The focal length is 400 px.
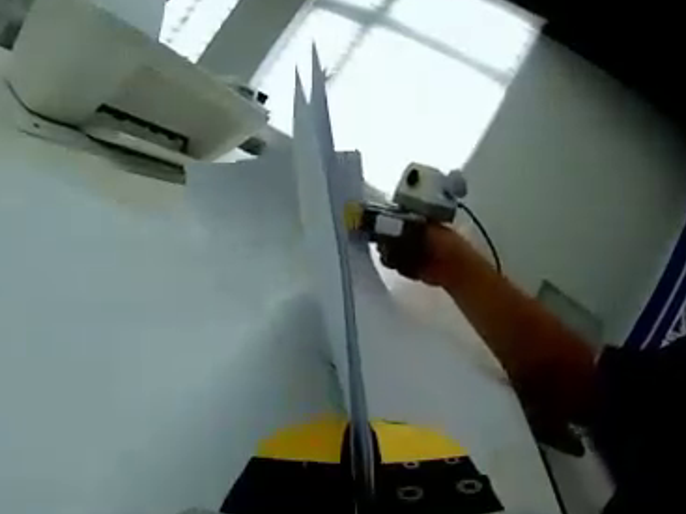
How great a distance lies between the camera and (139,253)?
253 millimetres

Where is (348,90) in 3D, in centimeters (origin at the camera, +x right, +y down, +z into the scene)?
(3.8, -121.6, 271.2)

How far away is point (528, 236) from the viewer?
237.7 centimetres

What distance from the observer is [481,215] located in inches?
96.85

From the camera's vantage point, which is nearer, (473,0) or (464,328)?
(464,328)

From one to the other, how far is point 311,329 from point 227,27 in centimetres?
343.1

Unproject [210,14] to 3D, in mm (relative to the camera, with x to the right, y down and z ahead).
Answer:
(-1244, -2222, 2987)

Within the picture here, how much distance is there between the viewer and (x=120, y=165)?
0.397 metres

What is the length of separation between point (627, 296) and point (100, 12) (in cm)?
294.8

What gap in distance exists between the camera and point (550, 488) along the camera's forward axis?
251 millimetres

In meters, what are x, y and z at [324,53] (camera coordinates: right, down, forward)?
(-0.150, -1.564, 2.748)

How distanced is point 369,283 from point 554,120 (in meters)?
2.392

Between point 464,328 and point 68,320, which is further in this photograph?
point 464,328

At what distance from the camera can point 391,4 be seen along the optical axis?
8.558 ft

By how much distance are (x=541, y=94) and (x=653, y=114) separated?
924mm

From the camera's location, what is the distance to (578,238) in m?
2.278

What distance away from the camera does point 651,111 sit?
206.2 centimetres

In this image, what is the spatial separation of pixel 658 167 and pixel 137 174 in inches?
119.20

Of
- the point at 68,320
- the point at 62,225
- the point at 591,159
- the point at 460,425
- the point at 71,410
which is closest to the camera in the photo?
the point at 71,410

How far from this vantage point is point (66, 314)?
0.149 m

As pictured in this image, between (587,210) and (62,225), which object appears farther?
(587,210)

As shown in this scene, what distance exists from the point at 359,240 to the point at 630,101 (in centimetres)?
283.0

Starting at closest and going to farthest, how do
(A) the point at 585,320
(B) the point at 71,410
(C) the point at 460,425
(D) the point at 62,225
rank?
(B) the point at 71,410 → (D) the point at 62,225 → (C) the point at 460,425 → (A) the point at 585,320
